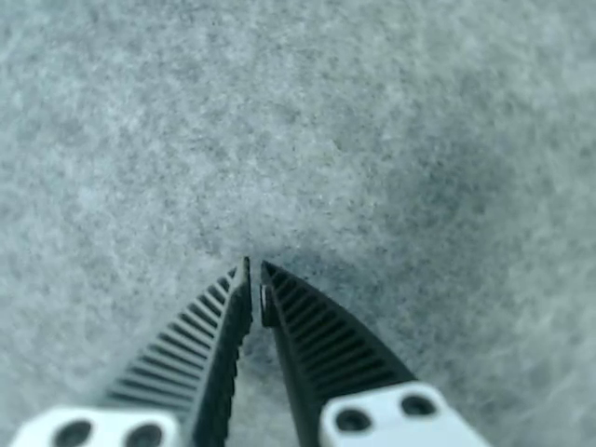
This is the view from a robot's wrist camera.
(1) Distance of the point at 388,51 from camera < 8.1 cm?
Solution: no
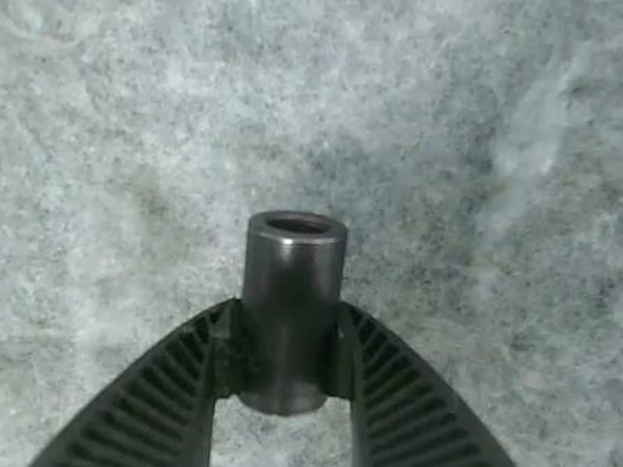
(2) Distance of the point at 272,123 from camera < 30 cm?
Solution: yes
